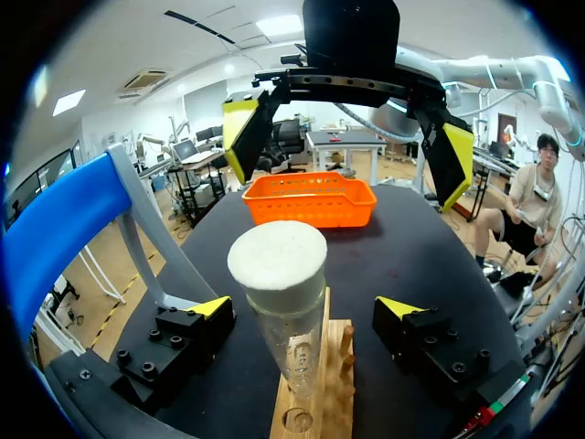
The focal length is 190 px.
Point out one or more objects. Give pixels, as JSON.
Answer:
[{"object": "test tube", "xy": [291, 351]}]

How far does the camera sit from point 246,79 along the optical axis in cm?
396.4

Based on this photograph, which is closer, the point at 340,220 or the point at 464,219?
the point at 340,220

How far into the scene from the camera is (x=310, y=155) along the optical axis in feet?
12.704

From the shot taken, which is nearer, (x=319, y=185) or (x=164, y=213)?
(x=319, y=185)

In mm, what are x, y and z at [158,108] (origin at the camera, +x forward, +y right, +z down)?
(3482, -3991, -3354)

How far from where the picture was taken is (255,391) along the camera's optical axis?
163 mm

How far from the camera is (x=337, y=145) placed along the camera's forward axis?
1.530 metres

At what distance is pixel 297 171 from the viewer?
121.08 inches

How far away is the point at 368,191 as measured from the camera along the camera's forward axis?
443 mm

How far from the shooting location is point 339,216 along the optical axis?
0.415m

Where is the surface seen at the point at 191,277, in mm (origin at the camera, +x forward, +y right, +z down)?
(199, -131, 58)

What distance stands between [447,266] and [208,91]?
632.3cm

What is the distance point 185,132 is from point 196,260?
17.724ft

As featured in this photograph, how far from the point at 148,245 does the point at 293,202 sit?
2.343 m

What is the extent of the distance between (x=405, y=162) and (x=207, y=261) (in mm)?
4485

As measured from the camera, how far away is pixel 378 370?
174 millimetres
